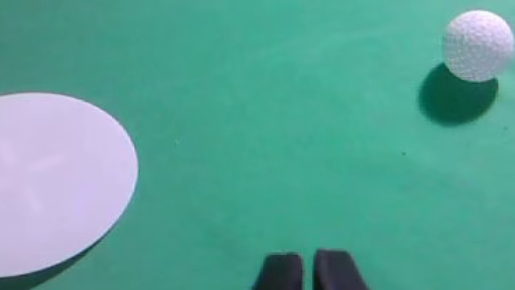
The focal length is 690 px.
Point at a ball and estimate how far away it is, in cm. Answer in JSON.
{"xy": [480, 42], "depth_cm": 37.5}
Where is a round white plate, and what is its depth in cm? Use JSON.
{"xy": [20, 178], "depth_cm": 35.7}
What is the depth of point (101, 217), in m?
0.34
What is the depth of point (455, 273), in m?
0.32
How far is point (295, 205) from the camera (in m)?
0.35
